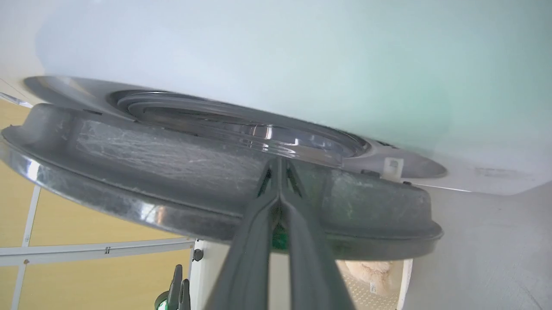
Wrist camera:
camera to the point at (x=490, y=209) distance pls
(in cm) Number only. 45
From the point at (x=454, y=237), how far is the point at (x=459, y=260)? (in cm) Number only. 5
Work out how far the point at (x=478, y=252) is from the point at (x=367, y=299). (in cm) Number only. 27
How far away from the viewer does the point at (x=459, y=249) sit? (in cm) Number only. 47
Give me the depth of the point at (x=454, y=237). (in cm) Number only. 49
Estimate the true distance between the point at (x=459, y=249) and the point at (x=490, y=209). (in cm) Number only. 11
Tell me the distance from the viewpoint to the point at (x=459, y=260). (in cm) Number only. 47
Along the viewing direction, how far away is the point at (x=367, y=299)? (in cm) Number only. 51
